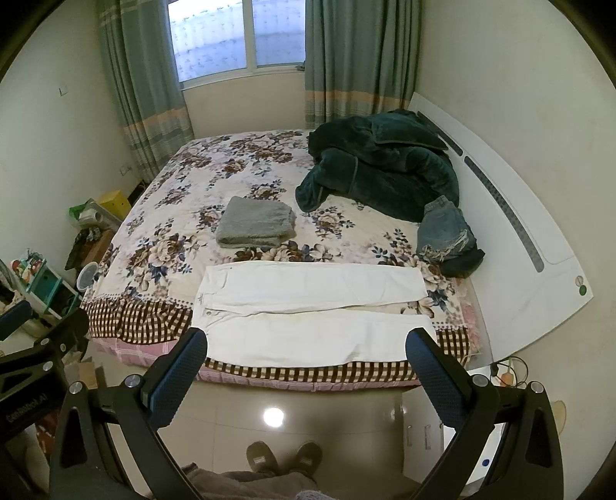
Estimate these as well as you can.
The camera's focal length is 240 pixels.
please estimate depth for the spot at pixel <347, 367>
Tell me briefly. Approximately 63.1 centimetres.
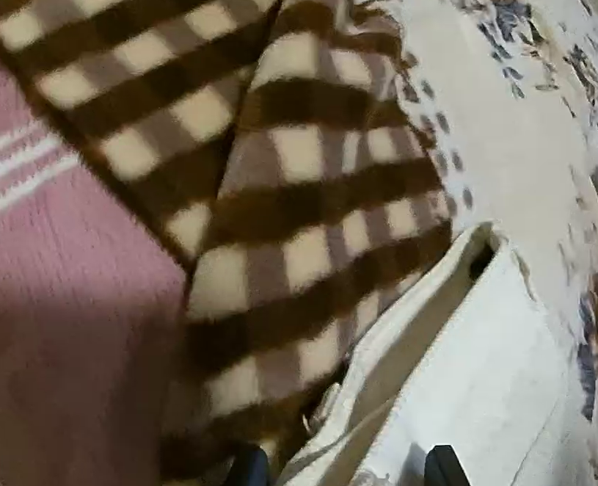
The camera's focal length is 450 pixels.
please estimate depth for the spot at pixel <566, 281>
Tell me briefly. Approximately 28.8 centimetres.
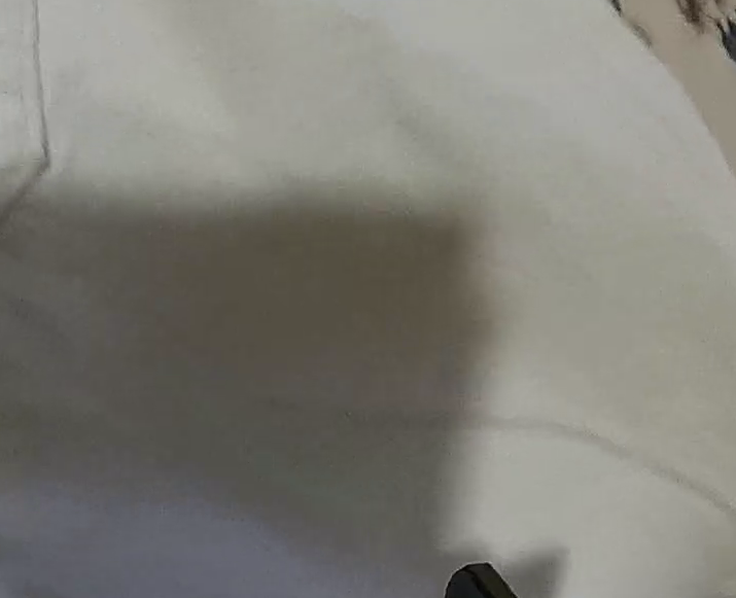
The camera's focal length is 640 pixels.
please estimate depth for the spot at pixel <696, 490>
Tell me briefly. Approximately 18.8 centimetres.
